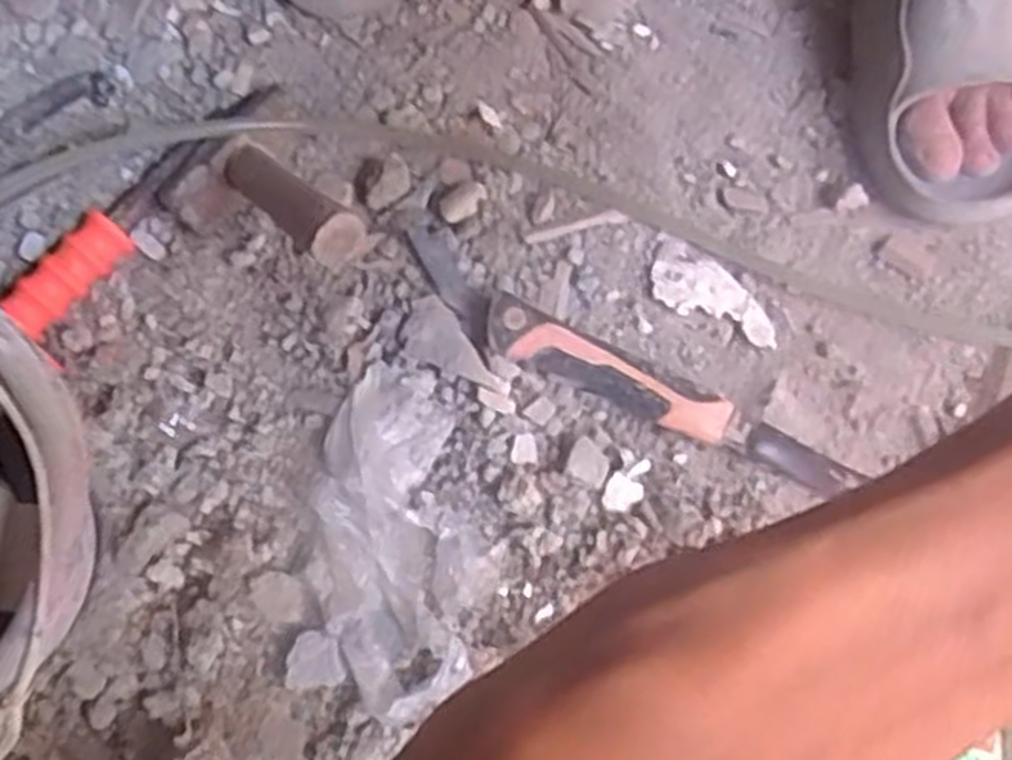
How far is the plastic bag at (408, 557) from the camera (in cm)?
54.9
